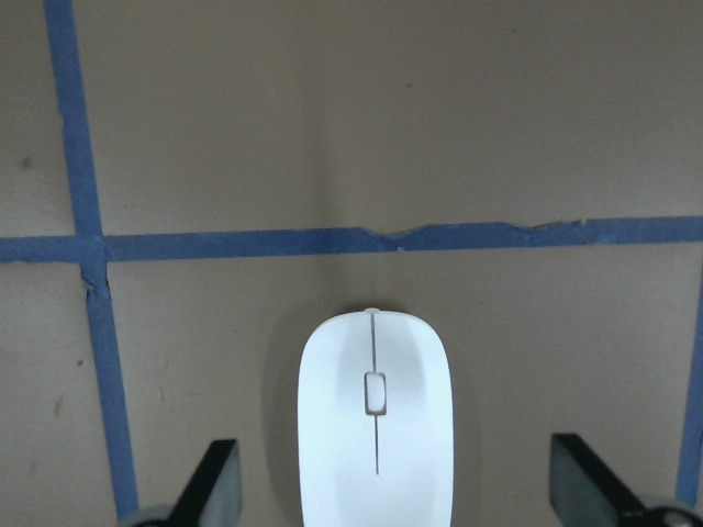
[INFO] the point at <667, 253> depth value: 19.5 cm
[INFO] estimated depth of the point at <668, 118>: 18.5 cm
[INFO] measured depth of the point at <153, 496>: 21.4 cm
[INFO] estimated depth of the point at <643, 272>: 19.7 cm
